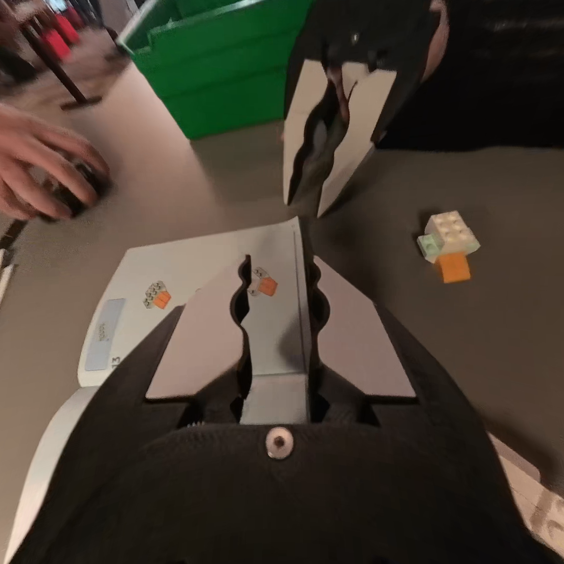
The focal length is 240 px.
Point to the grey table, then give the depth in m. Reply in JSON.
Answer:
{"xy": [470, 341], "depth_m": 0.139}

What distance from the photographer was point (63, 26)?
388.7 centimetres

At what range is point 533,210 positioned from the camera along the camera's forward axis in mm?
169

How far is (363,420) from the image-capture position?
6.7cm

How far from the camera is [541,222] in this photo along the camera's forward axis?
16.4cm

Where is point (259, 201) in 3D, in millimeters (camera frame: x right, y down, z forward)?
(-22, -79, 231)

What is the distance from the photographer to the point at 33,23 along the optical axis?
11.850 ft

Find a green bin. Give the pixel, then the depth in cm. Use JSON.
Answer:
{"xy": [219, 73], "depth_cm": 24.4}

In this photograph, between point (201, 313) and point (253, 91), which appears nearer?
point (201, 313)

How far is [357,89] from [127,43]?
237mm

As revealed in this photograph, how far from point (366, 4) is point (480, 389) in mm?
239

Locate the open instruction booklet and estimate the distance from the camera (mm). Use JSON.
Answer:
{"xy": [183, 274], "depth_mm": 202}

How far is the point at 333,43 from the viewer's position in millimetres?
161

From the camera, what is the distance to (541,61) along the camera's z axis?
6.08 inches

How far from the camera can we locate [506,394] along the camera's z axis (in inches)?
4.89

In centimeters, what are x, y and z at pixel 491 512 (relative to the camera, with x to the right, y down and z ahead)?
(3.9, 4.3, 4.4)

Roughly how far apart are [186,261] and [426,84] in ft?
0.849

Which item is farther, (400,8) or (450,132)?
(450,132)

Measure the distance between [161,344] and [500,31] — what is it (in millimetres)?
270

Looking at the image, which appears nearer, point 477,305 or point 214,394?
point 214,394
